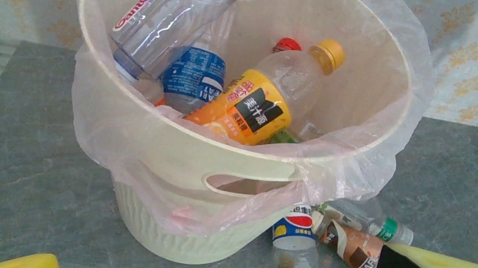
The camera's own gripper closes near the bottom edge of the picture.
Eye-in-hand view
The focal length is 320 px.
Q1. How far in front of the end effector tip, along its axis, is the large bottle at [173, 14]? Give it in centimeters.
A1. 23.3 centimeters

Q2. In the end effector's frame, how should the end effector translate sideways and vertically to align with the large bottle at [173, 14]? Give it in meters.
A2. Left: 0.039 meters and up: 0.050 meters

